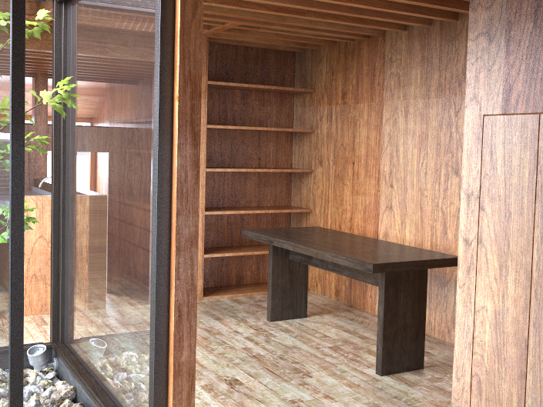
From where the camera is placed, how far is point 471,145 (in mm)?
3565

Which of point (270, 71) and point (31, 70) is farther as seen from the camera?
point (31, 70)

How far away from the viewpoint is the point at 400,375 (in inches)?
164

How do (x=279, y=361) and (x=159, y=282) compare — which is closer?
(x=159, y=282)

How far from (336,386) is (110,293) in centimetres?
139

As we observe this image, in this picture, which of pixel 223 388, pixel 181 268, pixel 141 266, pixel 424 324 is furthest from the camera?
pixel 424 324

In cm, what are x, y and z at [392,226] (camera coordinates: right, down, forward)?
(97, 18, 546)

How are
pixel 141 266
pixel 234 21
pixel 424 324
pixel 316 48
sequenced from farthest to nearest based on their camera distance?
pixel 316 48
pixel 234 21
pixel 424 324
pixel 141 266

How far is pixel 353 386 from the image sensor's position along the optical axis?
12.9ft

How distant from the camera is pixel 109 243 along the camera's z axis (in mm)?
3622

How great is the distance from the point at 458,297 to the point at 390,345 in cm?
65

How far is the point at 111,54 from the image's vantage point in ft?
11.7

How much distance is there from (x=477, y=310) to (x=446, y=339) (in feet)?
4.82

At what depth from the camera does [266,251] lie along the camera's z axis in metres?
6.31

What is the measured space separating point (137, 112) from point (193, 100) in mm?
554

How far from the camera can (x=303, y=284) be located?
5468 mm

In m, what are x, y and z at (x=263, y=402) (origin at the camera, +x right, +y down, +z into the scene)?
(-0.04, 1.06, 3.67)

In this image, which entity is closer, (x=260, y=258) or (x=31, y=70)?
(x=260, y=258)

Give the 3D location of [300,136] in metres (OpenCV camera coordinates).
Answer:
(0.29, -0.66, 6.67)

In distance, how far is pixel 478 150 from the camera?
3.52 m

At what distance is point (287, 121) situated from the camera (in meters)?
6.74

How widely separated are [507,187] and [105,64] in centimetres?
218

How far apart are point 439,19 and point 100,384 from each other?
326 centimetres
